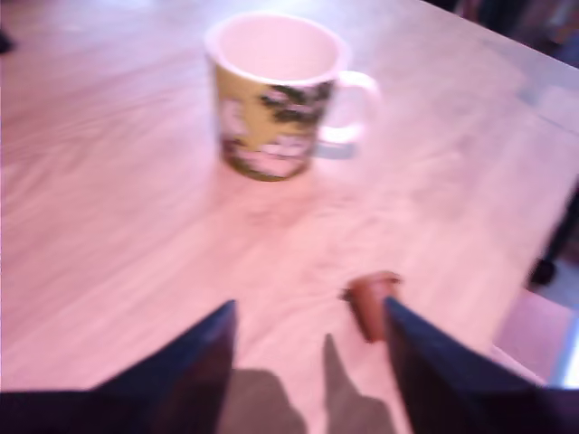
nearest to cam (the table @ (x=109, y=226)|pixel (x=127, y=320)): pixel (x=127, y=320)
Euclidean the table @ (x=109, y=226)–pixel (x=379, y=121) (m): 0.227
depth to pixel (x=564, y=167) (m): 0.341
the coffee cup @ (x=275, y=90) camera distance (m): 0.222
more remote of pixel (x=166, y=222) and the capsule @ (x=371, y=303): pixel (x=166, y=222)
Euclidean the capsule @ (x=371, y=303)–pixel (x=522, y=78) (m): 0.359
farther object (pixel (x=522, y=78) | pixel (x=379, y=121)): pixel (x=522, y=78)
